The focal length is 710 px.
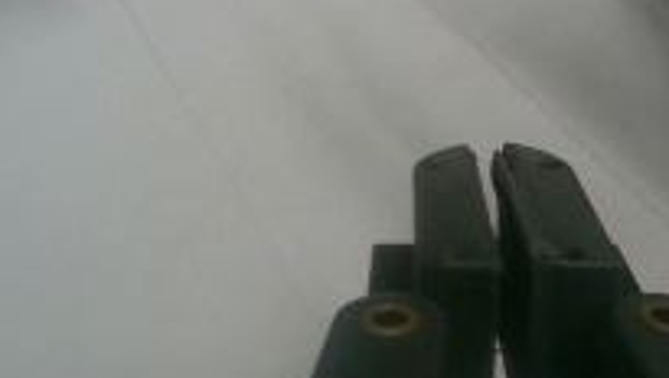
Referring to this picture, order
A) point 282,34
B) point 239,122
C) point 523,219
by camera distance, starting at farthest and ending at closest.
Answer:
point 282,34
point 239,122
point 523,219

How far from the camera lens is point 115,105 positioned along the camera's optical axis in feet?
0.83

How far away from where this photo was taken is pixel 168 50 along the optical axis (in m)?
0.27

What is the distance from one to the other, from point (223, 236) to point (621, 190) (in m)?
0.11

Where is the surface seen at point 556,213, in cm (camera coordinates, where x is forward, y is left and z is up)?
(8.5, -2.7, -0.3)

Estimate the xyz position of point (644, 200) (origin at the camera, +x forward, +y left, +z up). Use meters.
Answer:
(0.187, -0.085, -0.003)

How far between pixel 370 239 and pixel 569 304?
0.13 metres

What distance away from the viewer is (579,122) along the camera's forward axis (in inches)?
8.16

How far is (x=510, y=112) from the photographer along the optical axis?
0.707 ft

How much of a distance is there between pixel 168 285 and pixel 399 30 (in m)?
0.12

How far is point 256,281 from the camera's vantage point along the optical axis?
0.20 metres

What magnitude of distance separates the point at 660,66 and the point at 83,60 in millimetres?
203

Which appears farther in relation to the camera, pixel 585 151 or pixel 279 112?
pixel 279 112

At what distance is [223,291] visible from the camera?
0.654 ft

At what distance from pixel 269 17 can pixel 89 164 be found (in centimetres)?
8.2

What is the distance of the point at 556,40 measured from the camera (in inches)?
9.02

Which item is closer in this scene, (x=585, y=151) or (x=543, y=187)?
(x=543, y=187)

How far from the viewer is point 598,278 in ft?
0.24

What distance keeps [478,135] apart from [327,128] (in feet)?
0.16

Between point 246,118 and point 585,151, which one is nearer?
point 585,151

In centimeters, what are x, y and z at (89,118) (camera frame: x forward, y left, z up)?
(25.1, 8.2, 2.4)

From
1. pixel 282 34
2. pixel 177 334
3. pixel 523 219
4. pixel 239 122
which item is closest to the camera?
pixel 523 219

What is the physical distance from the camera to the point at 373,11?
256 mm
